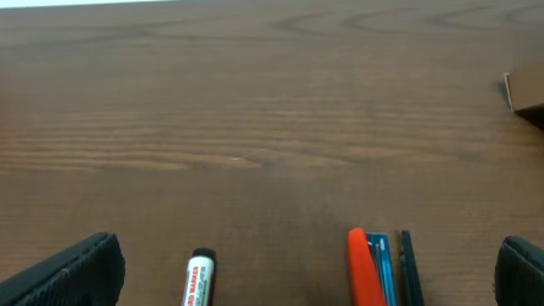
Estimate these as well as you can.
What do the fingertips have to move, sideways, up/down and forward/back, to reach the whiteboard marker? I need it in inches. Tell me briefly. It's 2.4 inches left, 4.9 inches down and 3.4 inches forward.
